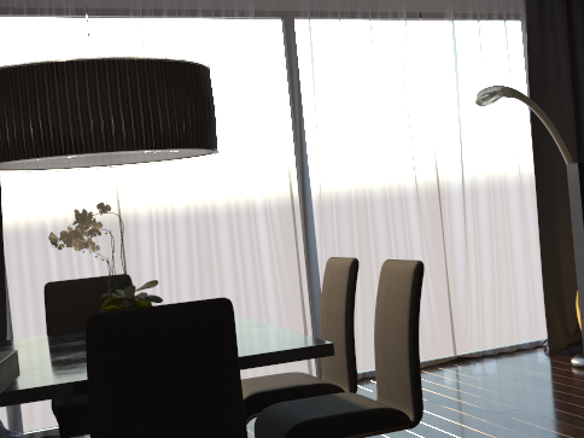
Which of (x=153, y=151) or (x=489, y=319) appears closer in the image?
(x=153, y=151)

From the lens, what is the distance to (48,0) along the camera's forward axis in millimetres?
6590

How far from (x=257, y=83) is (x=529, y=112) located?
2114 mm

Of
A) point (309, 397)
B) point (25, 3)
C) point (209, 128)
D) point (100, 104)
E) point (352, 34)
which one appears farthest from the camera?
point (352, 34)

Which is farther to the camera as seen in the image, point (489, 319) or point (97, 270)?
point (489, 319)

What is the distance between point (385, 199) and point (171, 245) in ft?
4.80

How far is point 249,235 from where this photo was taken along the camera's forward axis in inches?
273

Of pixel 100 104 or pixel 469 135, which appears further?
pixel 469 135

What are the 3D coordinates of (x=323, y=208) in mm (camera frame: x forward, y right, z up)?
(7176, 218, 73)

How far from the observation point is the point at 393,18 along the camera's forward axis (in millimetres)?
7330

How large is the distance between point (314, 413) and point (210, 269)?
129 inches

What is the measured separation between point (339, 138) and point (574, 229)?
3.01m

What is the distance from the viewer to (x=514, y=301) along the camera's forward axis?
7.69 metres

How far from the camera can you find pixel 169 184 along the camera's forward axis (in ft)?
22.4

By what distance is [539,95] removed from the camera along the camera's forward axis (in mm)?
7390

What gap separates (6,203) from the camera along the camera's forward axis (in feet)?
21.2

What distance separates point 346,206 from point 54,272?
1.88 m

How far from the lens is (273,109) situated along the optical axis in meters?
7.04

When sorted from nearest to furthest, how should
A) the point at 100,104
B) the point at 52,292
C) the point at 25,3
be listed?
1. the point at 100,104
2. the point at 52,292
3. the point at 25,3

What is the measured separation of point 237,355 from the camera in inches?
116

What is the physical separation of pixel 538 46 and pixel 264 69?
1.96 metres

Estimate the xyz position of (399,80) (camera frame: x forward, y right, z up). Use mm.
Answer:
(7338, 744, 960)

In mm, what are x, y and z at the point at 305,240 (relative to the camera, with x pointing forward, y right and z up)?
(7123, 97, -144)
